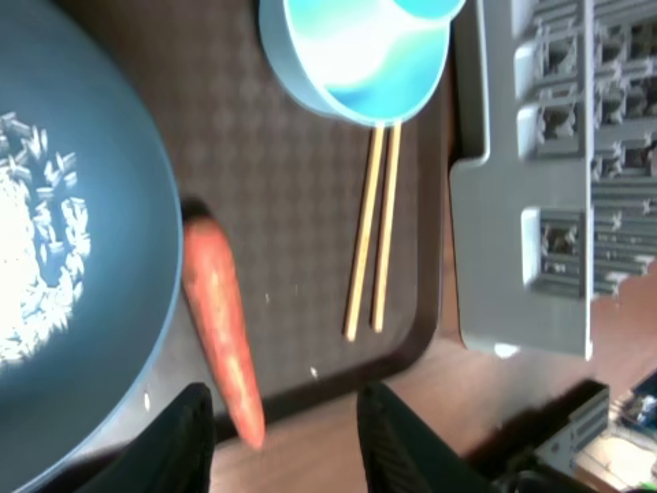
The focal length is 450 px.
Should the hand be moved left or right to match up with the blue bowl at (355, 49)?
Right.

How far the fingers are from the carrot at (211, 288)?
13.7cm.

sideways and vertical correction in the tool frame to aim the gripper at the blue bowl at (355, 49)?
4.2cm right, 6.1cm up.

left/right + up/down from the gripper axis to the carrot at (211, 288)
3.8cm left, 4.6cm down.

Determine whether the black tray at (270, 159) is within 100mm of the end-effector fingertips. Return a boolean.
False

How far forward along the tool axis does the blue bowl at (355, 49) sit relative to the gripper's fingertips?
22.4cm.

